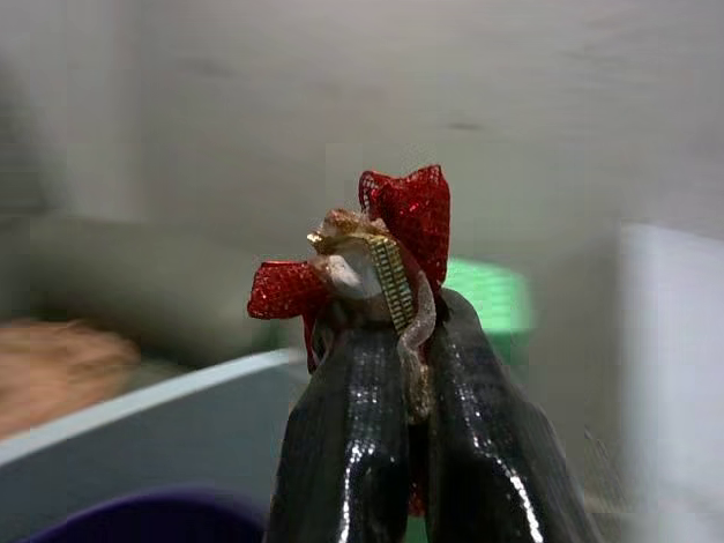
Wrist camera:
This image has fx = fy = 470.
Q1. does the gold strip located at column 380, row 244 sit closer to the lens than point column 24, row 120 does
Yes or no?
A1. Yes

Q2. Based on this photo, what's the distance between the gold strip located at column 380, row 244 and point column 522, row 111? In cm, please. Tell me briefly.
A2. I get 92.4 cm.

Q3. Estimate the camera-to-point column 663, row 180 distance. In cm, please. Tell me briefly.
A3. I'd say 83.7 cm.

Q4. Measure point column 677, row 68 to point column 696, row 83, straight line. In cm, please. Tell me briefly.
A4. Estimated: 4.2 cm.

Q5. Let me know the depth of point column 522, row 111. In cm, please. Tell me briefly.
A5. Point column 522, row 111 sits about 89.6 cm away.

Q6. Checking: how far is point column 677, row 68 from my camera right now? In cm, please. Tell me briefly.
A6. 79.8 cm, roughly.

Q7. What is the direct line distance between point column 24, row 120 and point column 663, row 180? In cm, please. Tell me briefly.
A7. Around 122.6 cm.

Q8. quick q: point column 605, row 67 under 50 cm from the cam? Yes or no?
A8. No

